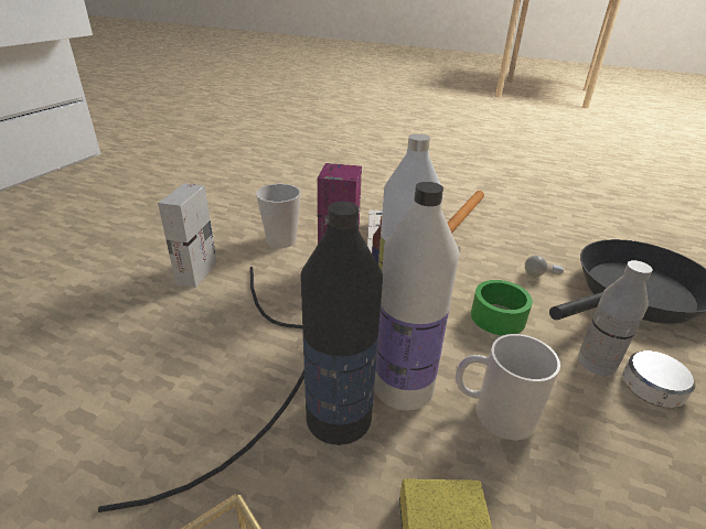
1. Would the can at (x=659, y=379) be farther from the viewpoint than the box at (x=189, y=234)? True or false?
false
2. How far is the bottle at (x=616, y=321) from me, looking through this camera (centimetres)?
64.5
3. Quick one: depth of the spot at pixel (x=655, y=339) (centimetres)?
76.8
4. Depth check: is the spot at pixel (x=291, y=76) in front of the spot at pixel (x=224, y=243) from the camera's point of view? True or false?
false
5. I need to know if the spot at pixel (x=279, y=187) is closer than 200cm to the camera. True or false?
true
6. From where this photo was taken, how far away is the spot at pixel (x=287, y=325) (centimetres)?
76.2
